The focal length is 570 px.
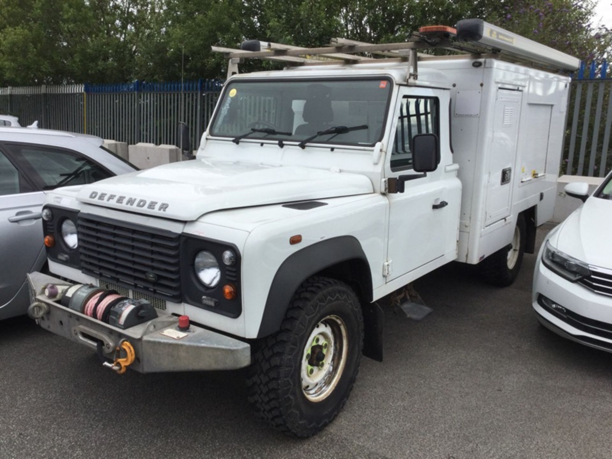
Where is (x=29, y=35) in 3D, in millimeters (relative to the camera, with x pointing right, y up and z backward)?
(-6773, 4759, -13867)

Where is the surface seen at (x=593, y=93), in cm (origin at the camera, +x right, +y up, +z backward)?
(468, 221, -923)

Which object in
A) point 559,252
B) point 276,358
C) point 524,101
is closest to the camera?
point 276,358

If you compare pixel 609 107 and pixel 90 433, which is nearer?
pixel 90 433

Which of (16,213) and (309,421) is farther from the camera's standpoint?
(16,213)

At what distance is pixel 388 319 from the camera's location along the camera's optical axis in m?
5.32

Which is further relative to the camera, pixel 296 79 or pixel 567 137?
pixel 567 137

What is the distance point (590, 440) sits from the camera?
3436mm

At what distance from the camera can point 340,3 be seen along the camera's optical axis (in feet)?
34.6

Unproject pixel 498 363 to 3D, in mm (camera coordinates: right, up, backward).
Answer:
(1510, -1050, -4445)

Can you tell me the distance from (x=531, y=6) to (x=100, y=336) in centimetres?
1053

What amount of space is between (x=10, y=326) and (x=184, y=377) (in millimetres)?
1830

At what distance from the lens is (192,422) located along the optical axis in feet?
11.5

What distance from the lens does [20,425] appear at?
3.42 metres

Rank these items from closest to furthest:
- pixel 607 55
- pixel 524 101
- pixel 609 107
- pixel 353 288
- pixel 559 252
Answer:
1. pixel 353 288
2. pixel 559 252
3. pixel 524 101
4. pixel 609 107
5. pixel 607 55

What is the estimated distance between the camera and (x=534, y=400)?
3879 millimetres

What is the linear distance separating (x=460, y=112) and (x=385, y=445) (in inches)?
110

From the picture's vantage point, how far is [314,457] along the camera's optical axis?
10.5 ft

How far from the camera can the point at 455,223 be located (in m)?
4.78

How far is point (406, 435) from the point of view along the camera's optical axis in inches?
135

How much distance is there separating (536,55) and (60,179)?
448 centimetres

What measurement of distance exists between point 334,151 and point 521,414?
2.17 m

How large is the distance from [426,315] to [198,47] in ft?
27.3
